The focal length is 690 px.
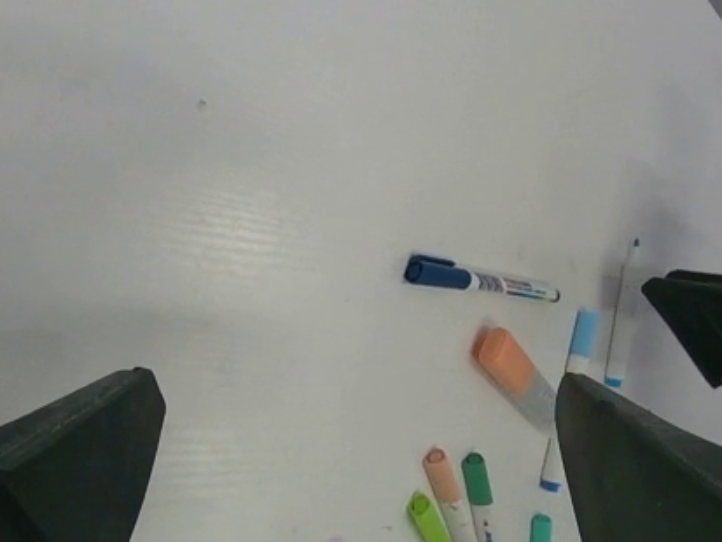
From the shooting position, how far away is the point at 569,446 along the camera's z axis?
0.138 m

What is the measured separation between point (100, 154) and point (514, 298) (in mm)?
253

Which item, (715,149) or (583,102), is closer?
(583,102)

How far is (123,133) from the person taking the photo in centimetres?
21.6

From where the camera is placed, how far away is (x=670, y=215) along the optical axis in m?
0.552

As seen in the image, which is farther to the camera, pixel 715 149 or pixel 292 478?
pixel 715 149

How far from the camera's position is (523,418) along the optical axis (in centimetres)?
41.7

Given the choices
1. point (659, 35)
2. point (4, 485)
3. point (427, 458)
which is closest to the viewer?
point (4, 485)

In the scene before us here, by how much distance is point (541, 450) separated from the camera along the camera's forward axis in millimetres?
438

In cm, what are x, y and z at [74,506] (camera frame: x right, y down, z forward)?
(-4.7, 3.8, 11.0)

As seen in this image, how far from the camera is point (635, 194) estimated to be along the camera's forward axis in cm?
49.6

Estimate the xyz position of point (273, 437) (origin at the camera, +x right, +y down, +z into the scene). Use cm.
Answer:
(-3.5, 6.7, 27.3)

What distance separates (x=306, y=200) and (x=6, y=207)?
112 millimetres

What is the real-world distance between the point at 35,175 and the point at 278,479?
15.0cm

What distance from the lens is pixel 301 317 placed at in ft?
0.911

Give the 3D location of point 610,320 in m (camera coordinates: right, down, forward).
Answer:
(0.182, 0.036, 0.493)

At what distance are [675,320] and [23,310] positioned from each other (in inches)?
14.91

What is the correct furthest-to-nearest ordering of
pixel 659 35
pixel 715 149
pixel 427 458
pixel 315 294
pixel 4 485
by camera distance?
pixel 715 149 → pixel 659 35 → pixel 427 458 → pixel 315 294 → pixel 4 485

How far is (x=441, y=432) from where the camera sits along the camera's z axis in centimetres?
35.6

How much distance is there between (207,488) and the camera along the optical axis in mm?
253

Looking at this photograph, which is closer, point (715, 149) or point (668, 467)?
point (668, 467)

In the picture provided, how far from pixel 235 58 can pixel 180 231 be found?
0.063 meters

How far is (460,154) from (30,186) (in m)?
0.206
